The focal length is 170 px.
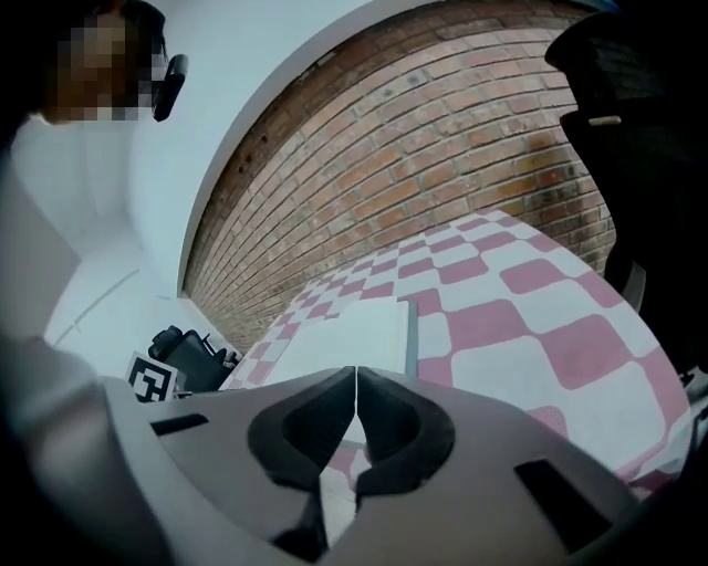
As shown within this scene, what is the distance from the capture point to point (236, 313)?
133.5cm

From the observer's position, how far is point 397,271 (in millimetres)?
398

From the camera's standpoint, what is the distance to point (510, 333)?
5.37 inches

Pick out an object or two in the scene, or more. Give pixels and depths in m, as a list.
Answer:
- notebook [349, 337]: 0.265 m

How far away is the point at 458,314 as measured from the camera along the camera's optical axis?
0.655 ft

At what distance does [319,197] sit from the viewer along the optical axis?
1.837 ft

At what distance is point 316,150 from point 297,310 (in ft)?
1.807

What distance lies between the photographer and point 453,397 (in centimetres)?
6.2

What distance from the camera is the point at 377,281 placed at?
0.409 meters

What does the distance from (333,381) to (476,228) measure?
459 millimetres

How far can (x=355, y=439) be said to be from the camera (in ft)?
0.418

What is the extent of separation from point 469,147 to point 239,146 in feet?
2.845

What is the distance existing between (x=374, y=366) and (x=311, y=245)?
1.980 ft

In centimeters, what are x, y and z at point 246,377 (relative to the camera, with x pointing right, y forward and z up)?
(-28.0, 34.2, -23.3)

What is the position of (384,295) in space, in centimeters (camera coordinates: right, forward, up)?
(5.5, 33.9, -2.2)

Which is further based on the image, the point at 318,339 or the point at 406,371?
the point at 318,339

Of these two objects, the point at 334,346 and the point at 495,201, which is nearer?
the point at 334,346

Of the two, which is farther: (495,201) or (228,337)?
(228,337)
